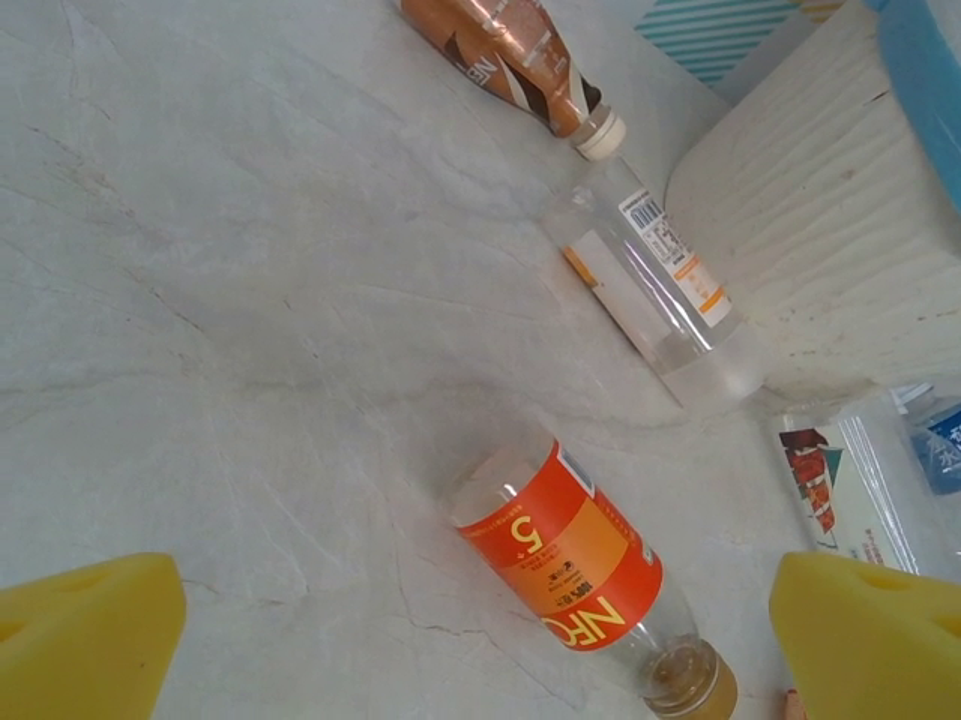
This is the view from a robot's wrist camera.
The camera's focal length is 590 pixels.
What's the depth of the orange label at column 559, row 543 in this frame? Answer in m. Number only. 0.231
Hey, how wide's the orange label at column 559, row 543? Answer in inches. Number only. 2.8
